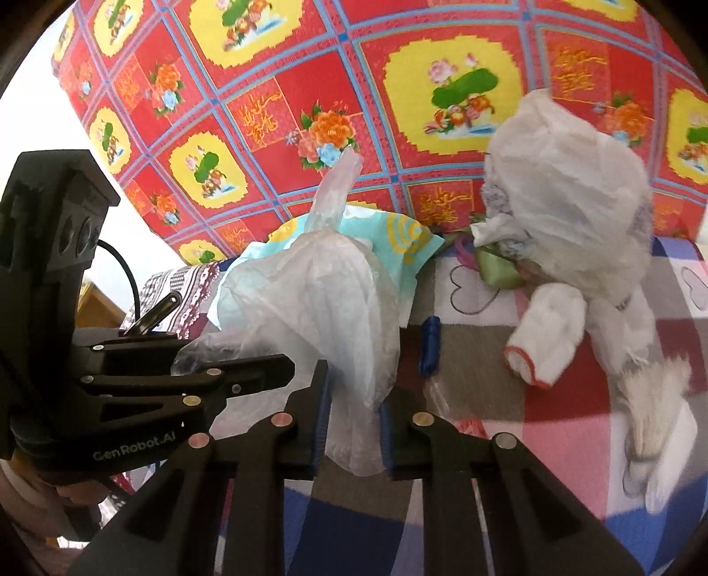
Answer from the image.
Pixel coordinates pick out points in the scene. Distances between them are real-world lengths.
The distance from the spot at pixel (475, 350) to the spot at pixel (144, 234) is 0.592 m.
The real-world distance between the spot at pixel (357, 501) and the spot at pixel (286, 122) is approximately 0.324 m.
The camera is separated from the spot at pixel (475, 350) by 0.193 m.
Of the spot at pixel (286, 122) and the spot at pixel (578, 336), the one nearer the lens is the spot at pixel (578, 336).
Comparing how far the spot at pixel (409, 164) and the spot at pixel (144, 234) are from the camera, the nearer is the spot at pixel (409, 164).
The estimated depth of the spot at pixel (357, 501) from the camera is 0.151 m.
The camera is separated from the spot at pixel (333, 126) by 0.215 m.
